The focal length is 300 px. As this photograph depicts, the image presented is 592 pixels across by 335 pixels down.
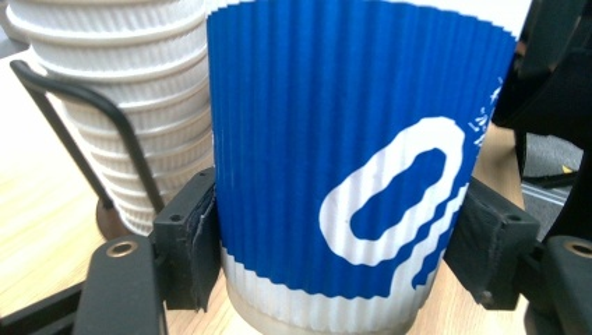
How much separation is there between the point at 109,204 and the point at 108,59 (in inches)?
5.30

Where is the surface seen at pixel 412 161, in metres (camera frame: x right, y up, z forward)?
(0.020, 0.001, 0.053)

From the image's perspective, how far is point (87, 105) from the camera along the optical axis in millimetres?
122

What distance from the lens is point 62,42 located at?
111mm

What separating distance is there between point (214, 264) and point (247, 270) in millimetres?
16

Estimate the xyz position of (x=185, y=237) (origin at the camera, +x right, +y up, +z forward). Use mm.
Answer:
(-25, -15, 67)

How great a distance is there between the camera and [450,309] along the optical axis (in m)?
0.197

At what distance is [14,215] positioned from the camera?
0.221 m

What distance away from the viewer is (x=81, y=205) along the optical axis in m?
0.231

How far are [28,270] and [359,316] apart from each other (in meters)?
0.228

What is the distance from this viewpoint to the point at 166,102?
13.8 centimetres

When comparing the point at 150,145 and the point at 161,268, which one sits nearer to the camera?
the point at 161,268

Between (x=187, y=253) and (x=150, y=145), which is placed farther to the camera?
(x=150, y=145)

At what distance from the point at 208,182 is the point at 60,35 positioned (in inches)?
3.24

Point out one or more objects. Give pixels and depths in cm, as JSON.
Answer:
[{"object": "cup", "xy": [349, 173], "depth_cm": 5.3}]

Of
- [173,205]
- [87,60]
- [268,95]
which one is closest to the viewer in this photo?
[268,95]

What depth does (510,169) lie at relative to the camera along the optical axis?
306 millimetres

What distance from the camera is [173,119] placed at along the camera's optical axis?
0.146 metres
